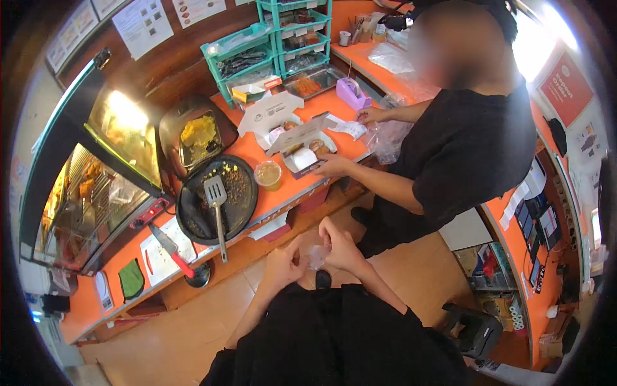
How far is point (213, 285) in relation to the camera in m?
1.185

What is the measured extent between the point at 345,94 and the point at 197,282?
58.05 inches

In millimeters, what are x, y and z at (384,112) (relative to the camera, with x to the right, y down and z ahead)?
(274, -328, 661)

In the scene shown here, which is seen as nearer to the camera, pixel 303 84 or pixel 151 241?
pixel 151 241

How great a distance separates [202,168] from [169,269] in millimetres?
431

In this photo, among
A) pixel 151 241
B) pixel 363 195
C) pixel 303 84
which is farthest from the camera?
pixel 363 195

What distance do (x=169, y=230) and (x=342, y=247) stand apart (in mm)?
695

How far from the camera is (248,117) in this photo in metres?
0.673

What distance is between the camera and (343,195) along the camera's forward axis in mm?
1455

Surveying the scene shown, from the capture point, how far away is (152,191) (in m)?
0.781

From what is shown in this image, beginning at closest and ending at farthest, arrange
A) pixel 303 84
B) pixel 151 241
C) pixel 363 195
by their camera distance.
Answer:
pixel 151 241
pixel 303 84
pixel 363 195

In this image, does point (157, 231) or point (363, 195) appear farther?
point (363, 195)

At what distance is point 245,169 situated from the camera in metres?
0.693

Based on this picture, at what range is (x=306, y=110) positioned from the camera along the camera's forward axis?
33.13 inches

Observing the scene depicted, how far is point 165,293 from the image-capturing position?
103.8 centimetres

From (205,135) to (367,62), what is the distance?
3.743 feet

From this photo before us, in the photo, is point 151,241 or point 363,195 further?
point 363,195

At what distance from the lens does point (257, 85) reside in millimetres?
785

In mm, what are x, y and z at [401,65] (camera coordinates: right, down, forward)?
(467, -706, 781)

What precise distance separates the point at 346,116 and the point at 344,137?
0.455 feet

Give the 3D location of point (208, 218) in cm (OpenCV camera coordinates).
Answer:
(-37.2, 6.7, 64.0)

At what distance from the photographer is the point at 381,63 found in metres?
0.839

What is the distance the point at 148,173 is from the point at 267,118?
1.681 feet
